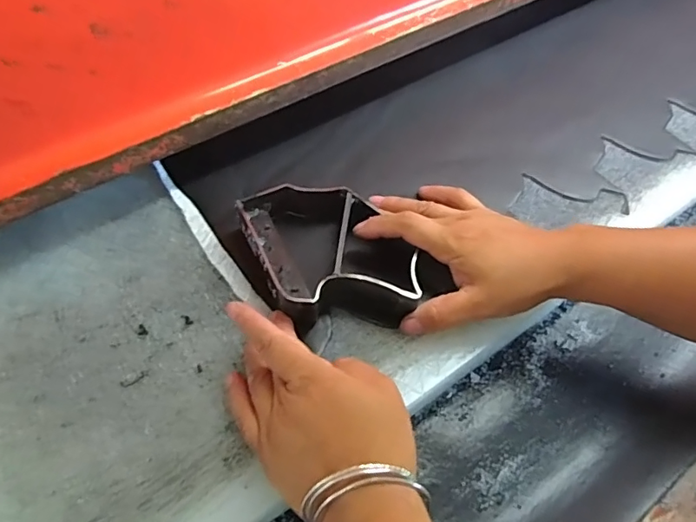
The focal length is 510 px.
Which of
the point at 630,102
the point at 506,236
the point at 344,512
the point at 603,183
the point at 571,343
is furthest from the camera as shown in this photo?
the point at 630,102

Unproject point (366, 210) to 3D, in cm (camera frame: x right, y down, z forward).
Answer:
(1.5, -3.9, 39.3)

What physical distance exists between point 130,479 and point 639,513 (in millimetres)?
316

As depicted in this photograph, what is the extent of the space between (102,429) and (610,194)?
446 millimetres

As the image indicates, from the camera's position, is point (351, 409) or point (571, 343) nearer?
point (351, 409)

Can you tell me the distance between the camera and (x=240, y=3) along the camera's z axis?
0.381 metres

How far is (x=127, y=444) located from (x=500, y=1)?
1.724ft

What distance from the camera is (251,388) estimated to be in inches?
12.54

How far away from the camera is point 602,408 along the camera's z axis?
36.9cm

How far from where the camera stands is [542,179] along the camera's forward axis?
46.4cm

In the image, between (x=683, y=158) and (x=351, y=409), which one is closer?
(x=351, y=409)

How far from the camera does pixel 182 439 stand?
32.0 cm

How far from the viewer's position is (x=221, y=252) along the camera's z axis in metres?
0.402

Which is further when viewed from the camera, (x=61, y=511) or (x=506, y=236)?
(x=506, y=236)

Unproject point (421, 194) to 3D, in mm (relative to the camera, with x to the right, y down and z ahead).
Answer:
(63, -57, 438)

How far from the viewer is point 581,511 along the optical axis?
32.0 cm

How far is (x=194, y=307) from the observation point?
1.229 feet

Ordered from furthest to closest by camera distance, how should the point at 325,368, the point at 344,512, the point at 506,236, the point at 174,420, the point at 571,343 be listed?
1. the point at 571,343
2. the point at 506,236
3. the point at 174,420
4. the point at 325,368
5. the point at 344,512

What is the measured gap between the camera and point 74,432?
0.319 m

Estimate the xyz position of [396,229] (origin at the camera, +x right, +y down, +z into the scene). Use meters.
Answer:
(0.035, -0.023, 0.368)

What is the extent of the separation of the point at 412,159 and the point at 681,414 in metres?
0.296

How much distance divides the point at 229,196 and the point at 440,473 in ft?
0.901

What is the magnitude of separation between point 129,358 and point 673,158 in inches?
19.97
